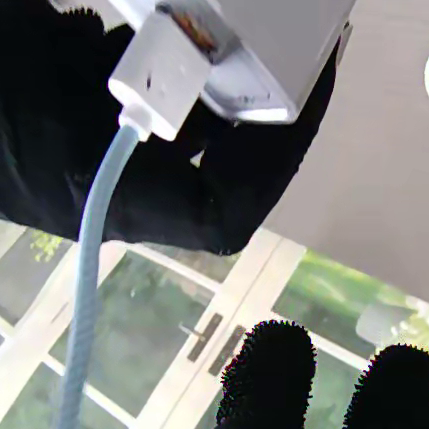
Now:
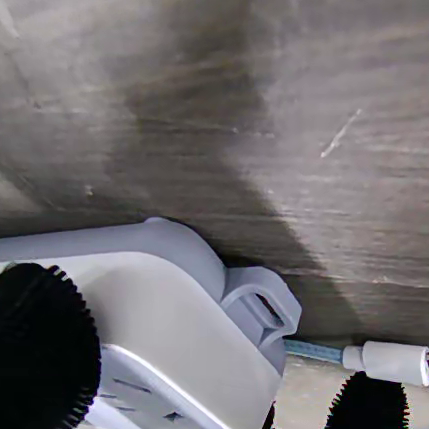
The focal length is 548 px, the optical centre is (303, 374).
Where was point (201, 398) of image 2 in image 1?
moved
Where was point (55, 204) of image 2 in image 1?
out of view
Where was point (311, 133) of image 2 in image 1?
out of view
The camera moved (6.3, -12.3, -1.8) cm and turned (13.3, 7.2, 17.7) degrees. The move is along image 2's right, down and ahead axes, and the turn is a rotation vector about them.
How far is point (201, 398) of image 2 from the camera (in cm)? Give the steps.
Match in image 1: it moved, so can't triangulate
Estimated depth ≈ 10.5 cm
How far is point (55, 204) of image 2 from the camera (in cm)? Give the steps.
Match in image 1: out of view, so can't triangulate
Estimated depth ≈ 11.2 cm
